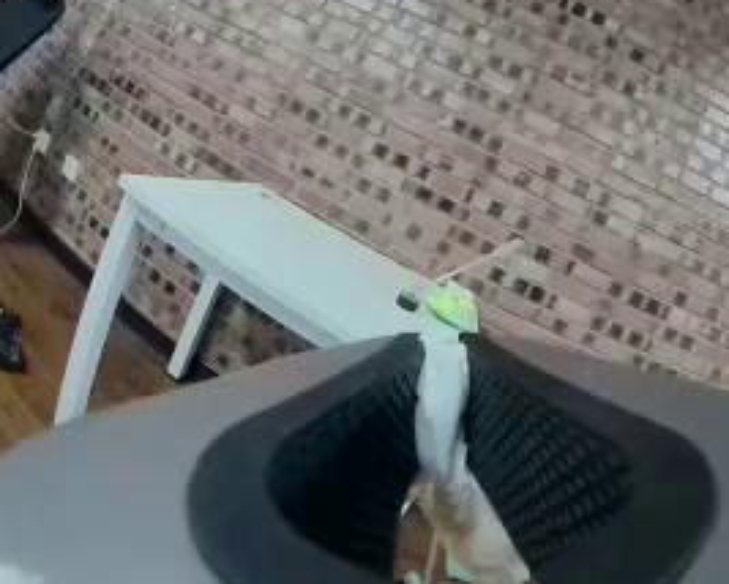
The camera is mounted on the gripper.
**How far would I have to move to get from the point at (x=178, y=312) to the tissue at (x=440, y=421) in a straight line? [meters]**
roughly 1.561 m

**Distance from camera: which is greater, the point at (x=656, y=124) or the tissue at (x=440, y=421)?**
I think the point at (x=656, y=124).

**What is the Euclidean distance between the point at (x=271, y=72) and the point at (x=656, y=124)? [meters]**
Roughly 1.298 m.

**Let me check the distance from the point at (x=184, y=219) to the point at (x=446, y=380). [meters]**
My estimate is 0.777 m.

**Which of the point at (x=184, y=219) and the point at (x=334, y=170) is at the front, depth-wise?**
The point at (x=184, y=219) is closer.

